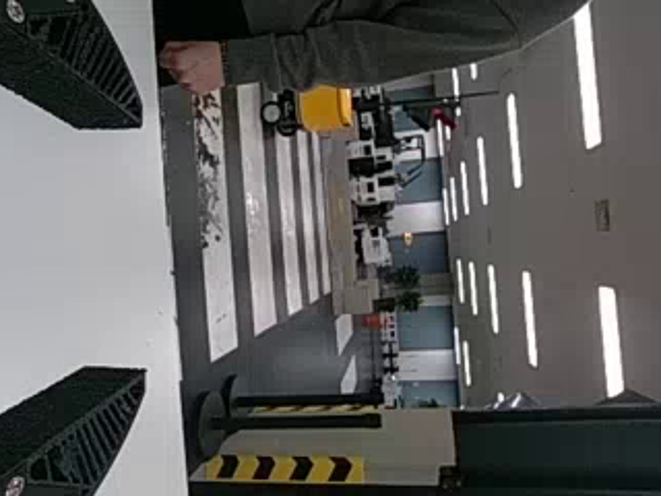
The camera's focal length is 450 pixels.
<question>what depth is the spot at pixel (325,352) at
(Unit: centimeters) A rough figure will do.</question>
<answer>approximately 567 cm</answer>
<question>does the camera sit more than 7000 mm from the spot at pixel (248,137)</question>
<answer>no</answer>
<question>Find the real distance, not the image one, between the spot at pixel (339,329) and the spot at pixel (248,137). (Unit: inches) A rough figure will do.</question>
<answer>approximately 169 in</answer>
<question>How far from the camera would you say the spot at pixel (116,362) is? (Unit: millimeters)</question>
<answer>approximately 458 mm</answer>
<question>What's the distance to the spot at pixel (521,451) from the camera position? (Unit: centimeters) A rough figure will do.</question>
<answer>approximately 137 cm</answer>
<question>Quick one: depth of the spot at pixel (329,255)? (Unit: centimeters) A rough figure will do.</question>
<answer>approximately 645 cm</answer>
